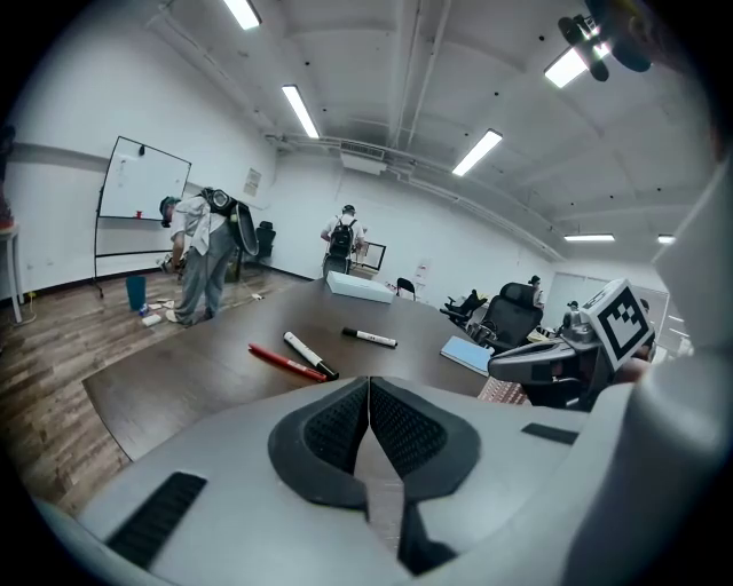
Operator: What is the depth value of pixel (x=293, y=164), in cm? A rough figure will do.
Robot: Looks like 364 cm.
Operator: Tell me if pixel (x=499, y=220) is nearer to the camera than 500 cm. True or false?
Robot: true
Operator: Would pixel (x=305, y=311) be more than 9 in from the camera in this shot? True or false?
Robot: true
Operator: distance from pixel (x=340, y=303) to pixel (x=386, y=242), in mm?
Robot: The distance is about 3467 mm.
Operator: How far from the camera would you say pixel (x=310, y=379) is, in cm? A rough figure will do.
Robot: The camera is 24 cm from pixel (x=310, y=379).
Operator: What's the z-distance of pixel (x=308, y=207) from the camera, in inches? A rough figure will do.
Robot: Approximately 151 in.
